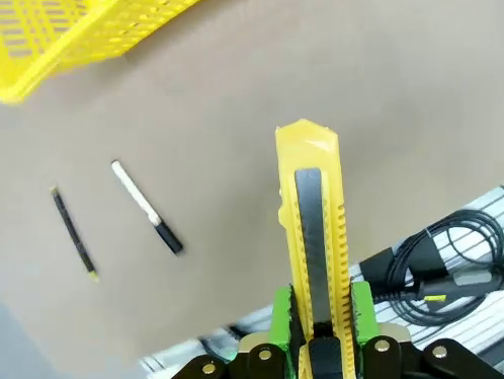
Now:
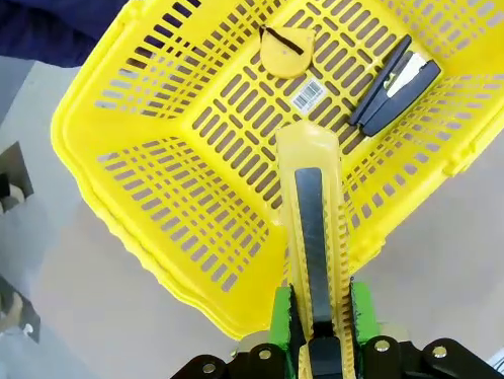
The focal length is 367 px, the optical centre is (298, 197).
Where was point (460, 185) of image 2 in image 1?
[318, 48]
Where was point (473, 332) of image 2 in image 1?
hidden
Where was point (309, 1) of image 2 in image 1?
out of view
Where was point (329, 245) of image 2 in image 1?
moved
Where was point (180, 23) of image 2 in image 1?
out of view
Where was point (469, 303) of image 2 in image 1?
hidden
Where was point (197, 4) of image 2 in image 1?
out of view
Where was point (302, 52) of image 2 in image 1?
out of view
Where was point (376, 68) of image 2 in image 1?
out of view
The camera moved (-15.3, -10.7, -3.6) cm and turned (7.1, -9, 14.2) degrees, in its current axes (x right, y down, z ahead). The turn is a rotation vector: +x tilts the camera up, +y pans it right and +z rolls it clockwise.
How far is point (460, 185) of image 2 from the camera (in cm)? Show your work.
Same point in image 1: (318, 48)
Lens distortion: too large to triangulate
Estimated depth ≈ 42.0 cm
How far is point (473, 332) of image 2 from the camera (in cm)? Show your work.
Same point in image 1: hidden, so can't triangulate
Estimated depth ≈ 45.5 cm
